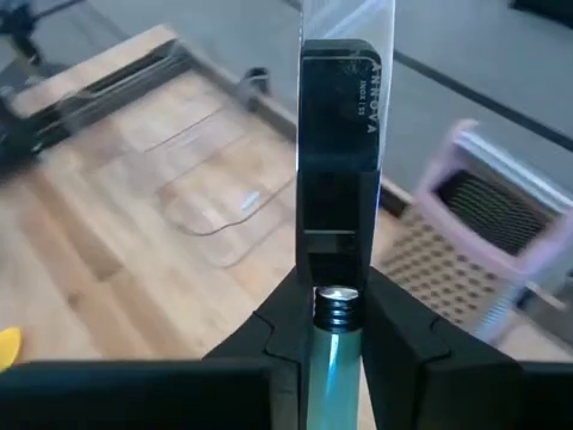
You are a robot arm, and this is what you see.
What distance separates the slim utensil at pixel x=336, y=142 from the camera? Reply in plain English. Maybe 0.082 metres.
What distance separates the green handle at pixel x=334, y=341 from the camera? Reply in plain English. Maybe 0.086 metres.
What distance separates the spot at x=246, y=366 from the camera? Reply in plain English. Maybe 0.034 metres.
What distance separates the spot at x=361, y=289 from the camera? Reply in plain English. Maybe 0.088 metres.
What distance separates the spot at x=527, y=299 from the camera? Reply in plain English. Maybe 0.466 metres.
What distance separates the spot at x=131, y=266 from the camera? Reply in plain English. Maybe 0.534 metres.
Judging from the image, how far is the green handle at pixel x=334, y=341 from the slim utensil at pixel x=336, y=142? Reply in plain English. Somewhere around 0.044 metres.
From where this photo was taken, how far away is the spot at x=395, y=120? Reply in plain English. Somewhere near 1.909 metres.
